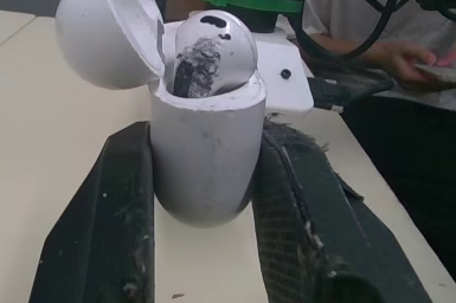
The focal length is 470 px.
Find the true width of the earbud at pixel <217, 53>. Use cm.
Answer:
1.4 cm, roughly.
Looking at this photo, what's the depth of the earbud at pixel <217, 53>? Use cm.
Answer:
Depth: 7.7 cm.
